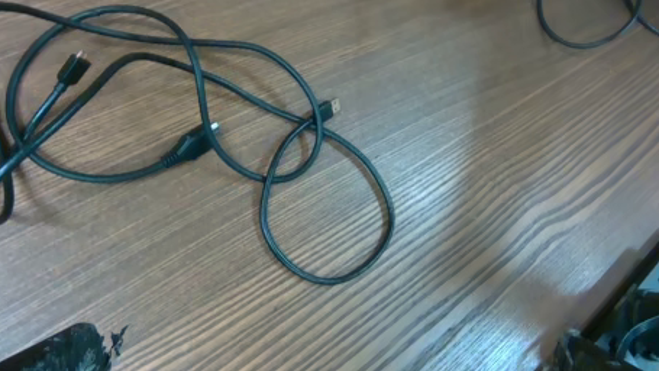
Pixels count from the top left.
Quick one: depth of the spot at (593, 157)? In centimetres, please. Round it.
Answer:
54 centimetres
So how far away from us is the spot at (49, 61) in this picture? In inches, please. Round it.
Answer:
14 inches
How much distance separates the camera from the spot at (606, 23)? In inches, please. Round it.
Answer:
25 inches
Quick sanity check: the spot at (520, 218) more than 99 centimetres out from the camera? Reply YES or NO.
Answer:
NO
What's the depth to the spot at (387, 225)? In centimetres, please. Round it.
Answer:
42 centimetres
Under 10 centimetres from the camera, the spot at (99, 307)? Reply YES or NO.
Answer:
NO
